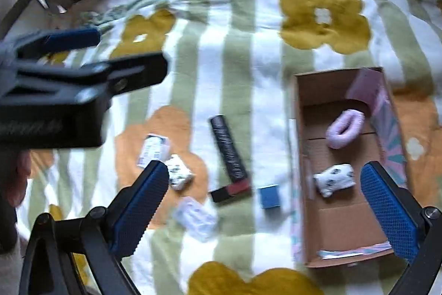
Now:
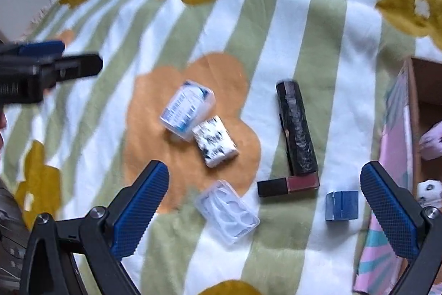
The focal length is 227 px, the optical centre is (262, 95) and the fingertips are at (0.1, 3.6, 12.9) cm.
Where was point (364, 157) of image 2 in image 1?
[283, 158]
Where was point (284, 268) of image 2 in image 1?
[241, 248]
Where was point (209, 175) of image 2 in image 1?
[178, 196]
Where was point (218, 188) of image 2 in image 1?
[187, 203]
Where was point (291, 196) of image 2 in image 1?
[235, 197]
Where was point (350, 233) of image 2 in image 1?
[284, 216]
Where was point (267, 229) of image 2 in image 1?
[225, 223]
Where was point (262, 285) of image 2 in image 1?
[229, 262]
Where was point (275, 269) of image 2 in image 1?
[235, 250]
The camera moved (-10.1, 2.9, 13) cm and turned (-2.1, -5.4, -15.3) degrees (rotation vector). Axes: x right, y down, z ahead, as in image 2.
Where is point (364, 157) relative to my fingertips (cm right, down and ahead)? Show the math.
In image 1: (283, 158)
Lens distortion: too large to triangulate
Depth by eye ~ 29.7 cm
Right of the camera ~ 14.8 cm
Down from the camera ~ 8.9 cm
From the fingertips = (right, down, depth) - fingertips = (14.8, 8.9, 29.7) - (0.1, 3.6, 12.9) = (14.7, 5.3, 16.8) cm
Is that point where the fingertips would close? no
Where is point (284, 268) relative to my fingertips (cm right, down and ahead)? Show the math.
In image 1: (241, 248)
Lens distortion: too large to triangulate
Depth by eye ~ 22.2 cm
Right of the camera ~ 2.7 cm
Down from the camera ~ 21.5 cm
From the fingertips = (right, down, depth) - fingertips = (2.7, 21.5, 22.2) - (0.1, 3.6, 12.9) = (2.6, 17.9, 9.3) cm
Is that point where the fingertips would close? no
